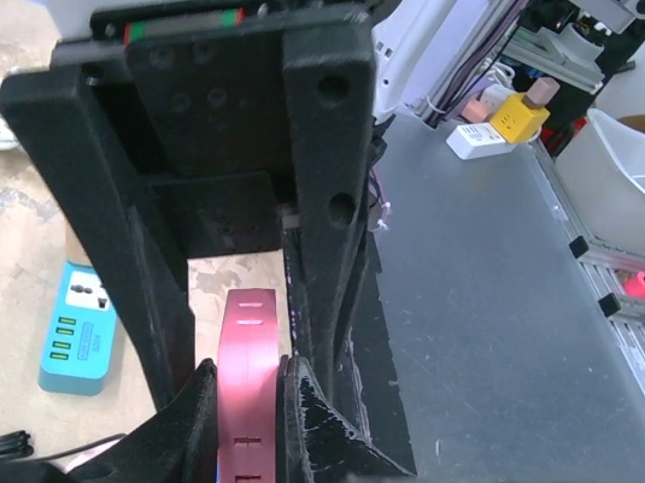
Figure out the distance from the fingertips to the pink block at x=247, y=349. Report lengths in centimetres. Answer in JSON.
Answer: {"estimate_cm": 1.2}
